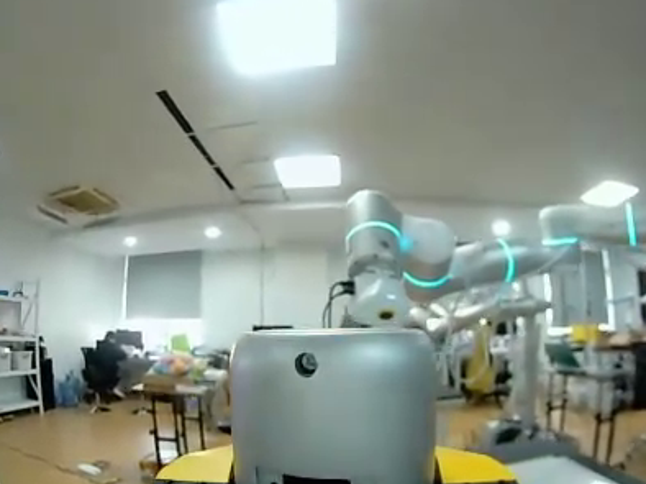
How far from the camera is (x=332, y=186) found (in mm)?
3759

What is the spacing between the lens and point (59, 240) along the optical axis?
4094 mm

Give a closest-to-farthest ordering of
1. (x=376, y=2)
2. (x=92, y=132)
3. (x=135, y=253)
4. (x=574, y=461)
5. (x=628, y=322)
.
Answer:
(x=574, y=461) < (x=376, y=2) < (x=92, y=132) < (x=628, y=322) < (x=135, y=253)

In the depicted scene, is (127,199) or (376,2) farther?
(127,199)

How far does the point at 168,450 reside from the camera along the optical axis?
7.333ft

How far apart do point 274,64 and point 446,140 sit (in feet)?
5.41

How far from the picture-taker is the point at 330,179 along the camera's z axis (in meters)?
3.58

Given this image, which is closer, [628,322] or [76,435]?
[76,435]

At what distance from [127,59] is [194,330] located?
3921mm

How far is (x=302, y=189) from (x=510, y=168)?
224.5 cm

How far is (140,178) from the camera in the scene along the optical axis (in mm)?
3205

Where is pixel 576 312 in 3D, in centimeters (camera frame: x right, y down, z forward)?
(368.1, 87.6, 400.9)

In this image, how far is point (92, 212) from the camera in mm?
3801

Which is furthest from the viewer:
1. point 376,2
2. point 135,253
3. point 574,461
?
point 135,253

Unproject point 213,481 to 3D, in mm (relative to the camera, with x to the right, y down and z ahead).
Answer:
(-29, 60, 70)

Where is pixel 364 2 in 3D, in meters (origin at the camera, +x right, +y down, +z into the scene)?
(0.192, -1.286, 1.514)

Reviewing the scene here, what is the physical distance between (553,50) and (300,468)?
96.33 inches

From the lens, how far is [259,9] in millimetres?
1449

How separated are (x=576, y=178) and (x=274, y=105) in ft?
10.61

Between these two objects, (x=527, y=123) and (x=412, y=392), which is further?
(x=527, y=123)

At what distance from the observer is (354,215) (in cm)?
65.1

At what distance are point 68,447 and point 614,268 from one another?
283.45 inches

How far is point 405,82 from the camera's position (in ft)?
7.09
